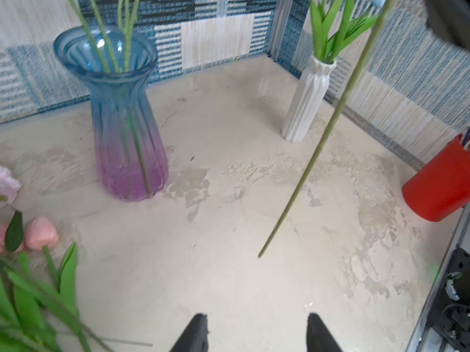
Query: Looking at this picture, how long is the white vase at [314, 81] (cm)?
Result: I make the white vase at [314, 81] about 17.5 centimeters.
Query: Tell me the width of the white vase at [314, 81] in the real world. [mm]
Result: 57 millimeters, roughly.
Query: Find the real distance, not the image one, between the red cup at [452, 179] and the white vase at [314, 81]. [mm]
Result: That's roughly 322 millimeters.
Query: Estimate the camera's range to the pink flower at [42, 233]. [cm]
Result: Maybe 32.3 centimeters.
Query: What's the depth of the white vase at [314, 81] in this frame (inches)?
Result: Roughly 18.5 inches from the viewpoint.
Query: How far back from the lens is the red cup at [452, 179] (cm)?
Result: Roughly 47.2 centimeters.
